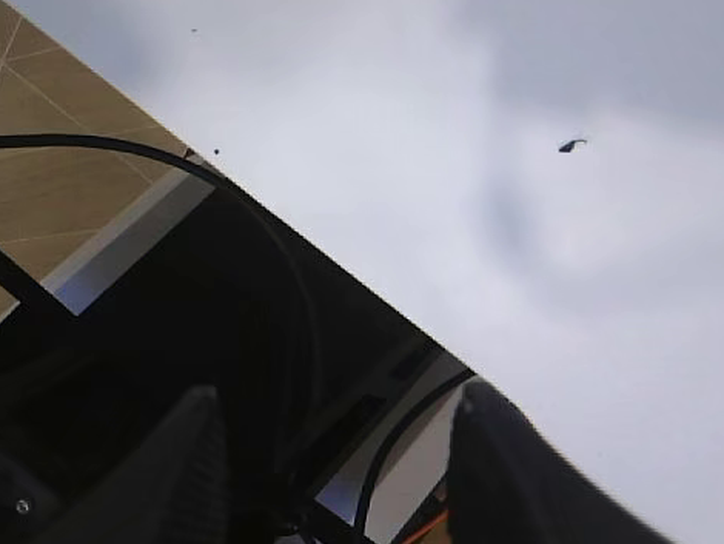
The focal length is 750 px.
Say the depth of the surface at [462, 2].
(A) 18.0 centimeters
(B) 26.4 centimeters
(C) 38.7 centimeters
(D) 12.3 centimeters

B

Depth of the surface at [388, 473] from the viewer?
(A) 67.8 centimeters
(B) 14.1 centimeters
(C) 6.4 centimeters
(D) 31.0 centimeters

A

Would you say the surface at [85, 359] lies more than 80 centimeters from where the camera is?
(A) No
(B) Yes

A

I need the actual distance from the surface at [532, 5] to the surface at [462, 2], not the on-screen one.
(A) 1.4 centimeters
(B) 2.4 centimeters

B

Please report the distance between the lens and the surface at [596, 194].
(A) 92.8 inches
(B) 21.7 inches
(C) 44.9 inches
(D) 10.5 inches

D

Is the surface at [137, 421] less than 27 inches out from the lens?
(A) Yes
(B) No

A

